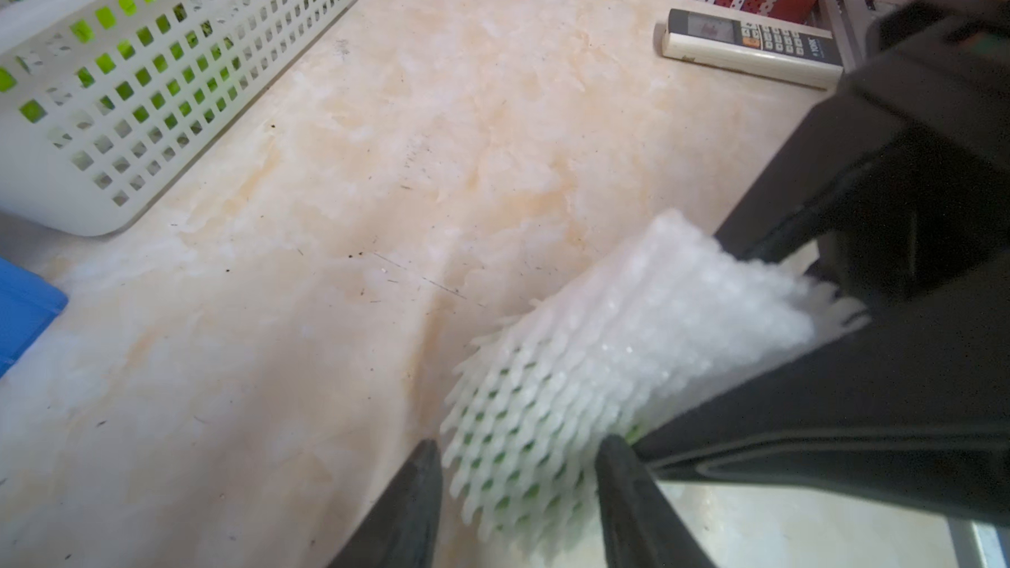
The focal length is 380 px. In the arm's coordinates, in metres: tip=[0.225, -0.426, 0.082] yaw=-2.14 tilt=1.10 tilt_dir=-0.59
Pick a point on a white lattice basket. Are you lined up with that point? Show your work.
White lattice basket: pixel (119, 65)
Going straight down, the gripper lands at: (519, 458)
Offset right in the image ≈ -0.177 m
Offset up in the image ≈ 0.142 m
Image right, in the arm's axes = (cos(yaw), sin(yaw)) = (cos(-2.14), sin(-2.14)) = (-0.539, -0.842)
Image up, in the arm's axes = (-sin(yaw), cos(yaw)) = (0.842, -0.539)
Move = offset right · image right + offset up · image up = -0.177 · (-0.539, -0.842) + 0.142 · (0.842, -0.539) = (0.215, 0.072) m
Goal = tip + move = (0.225, -0.426) + (0.215, 0.072) = (0.440, -0.354) m
Distance to move = √(0.215² + 0.072²) = 0.227 m
Lined up (within 0.02 m)? 0.227 ≥ 0.02, so no
